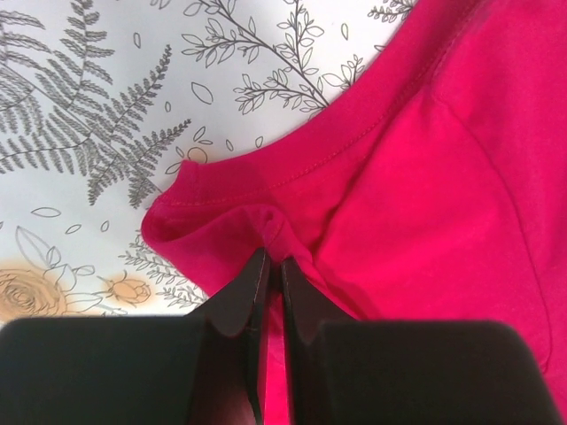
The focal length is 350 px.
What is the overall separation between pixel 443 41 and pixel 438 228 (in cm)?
8.4

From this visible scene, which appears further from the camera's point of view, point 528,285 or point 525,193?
point 528,285

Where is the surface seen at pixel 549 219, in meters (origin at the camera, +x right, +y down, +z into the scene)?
(0.137, 0.002, 0.172)

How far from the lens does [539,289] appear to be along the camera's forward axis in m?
0.19

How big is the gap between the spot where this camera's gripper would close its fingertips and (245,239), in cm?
1.8

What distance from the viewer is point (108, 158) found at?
0.15 metres

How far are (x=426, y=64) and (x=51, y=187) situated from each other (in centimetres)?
16.7

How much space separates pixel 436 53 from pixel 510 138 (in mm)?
51

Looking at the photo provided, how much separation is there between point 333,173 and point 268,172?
0.03 meters

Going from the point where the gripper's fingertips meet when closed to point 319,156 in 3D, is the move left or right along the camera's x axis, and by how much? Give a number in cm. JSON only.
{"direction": "right", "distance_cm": 2.0}

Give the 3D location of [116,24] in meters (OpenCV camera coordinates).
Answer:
(-0.059, -0.070, 0.126)

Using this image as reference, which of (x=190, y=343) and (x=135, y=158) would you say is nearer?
(x=190, y=343)

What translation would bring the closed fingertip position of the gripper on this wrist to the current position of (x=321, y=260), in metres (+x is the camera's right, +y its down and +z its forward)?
(0.023, 0.004, 0.023)

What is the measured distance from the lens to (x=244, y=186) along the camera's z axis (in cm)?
15.6

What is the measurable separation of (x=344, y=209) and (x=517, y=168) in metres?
0.08

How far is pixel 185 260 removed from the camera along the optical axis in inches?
6.32

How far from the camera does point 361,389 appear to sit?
0.104 feet

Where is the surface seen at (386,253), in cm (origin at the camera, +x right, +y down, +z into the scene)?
(5.5, 1.9, 17.3)

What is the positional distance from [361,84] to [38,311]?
198 mm

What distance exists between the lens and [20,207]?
15.7 cm

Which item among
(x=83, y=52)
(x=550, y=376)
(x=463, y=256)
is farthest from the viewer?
(x=463, y=256)

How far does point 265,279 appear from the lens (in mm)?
115

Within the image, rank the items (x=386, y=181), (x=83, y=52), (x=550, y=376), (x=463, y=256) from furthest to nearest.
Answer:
(x=463, y=256) → (x=386, y=181) → (x=83, y=52) → (x=550, y=376)

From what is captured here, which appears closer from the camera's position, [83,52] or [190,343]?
[190,343]

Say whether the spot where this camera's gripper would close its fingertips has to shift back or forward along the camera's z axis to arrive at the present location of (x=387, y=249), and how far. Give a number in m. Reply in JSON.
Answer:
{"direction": "forward", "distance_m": 0.023}

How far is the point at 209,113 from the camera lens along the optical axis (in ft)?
0.47

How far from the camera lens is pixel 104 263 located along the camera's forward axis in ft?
0.57
